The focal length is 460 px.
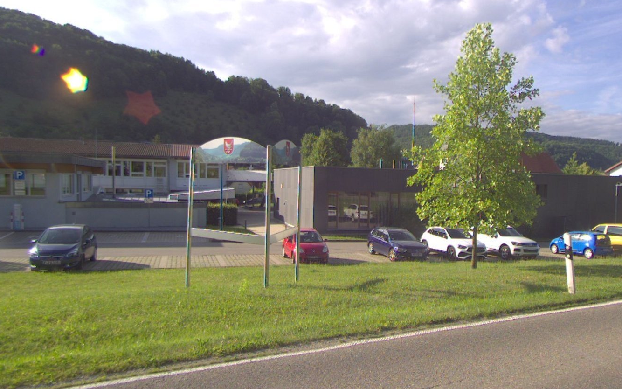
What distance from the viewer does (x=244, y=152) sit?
10838 mm

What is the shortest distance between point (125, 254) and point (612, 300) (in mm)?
19704

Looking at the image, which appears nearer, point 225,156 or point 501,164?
point 225,156

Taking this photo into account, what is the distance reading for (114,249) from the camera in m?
22.7

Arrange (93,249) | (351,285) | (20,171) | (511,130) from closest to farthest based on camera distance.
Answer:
1. (351,285)
2. (511,130)
3. (93,249)
4. (20,171)

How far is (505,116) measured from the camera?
53.6 feet

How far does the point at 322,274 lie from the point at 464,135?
6.75 m

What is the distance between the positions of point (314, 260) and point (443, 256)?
21.6 ft

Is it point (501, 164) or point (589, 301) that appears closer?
point (589, 301)

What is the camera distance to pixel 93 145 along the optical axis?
50.6m

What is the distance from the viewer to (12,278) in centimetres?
1471

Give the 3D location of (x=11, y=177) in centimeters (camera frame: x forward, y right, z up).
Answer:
(3047, -1905, 99)

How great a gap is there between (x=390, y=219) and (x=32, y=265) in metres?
24.3

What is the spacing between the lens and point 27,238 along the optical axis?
1060 inches

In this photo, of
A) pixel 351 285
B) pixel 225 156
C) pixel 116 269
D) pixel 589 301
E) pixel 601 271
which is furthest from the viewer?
pixel 116 269

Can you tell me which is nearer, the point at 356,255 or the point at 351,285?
the point at 351,285

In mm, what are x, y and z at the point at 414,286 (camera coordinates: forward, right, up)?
(9677, 2217, -1896)

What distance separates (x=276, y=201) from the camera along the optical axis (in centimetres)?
4685

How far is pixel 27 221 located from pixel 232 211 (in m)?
16.2

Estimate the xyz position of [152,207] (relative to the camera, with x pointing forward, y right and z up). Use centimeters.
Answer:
(3413, -1152, -91)

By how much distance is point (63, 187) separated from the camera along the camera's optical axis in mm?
34237

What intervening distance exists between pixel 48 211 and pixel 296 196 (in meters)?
25.4

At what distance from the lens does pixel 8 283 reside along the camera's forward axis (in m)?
13.9
